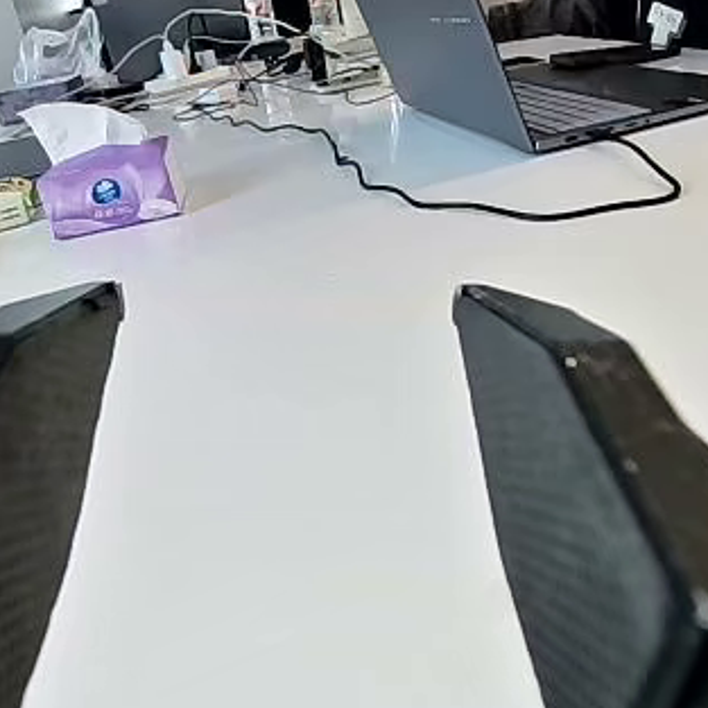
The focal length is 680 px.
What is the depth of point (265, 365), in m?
0.376
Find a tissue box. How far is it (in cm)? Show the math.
Location: (109, 188)
Edges: (43, 203), (175, 172)
Apparent span = √((175 - 43)² + (203 - 172)²) = 136 px
True span ≈ 12.7 cm
Distance from the camera = focal length · true span / apparent span = 680 · 12.7 / 136 = 63.5 cm
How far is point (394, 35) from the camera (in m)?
0.814
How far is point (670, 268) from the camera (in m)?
0.389
